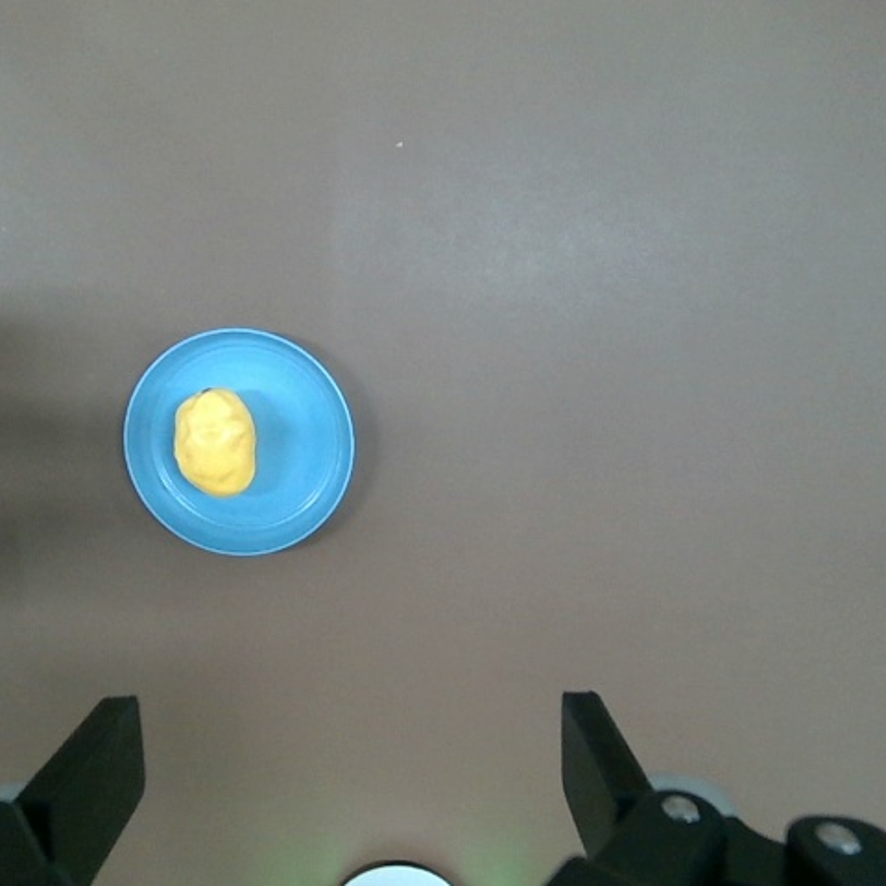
**Question:** pointing at the yellow potato: required horizontal and vertical move
Give it in centimetres.
**Answer:** Left 13.5 centimetres and up 3.0 centimetres

**Question:** From where this photo was taken, how far away is the yellow potato in centimetres?
**Answer:** 57.6 centimetres

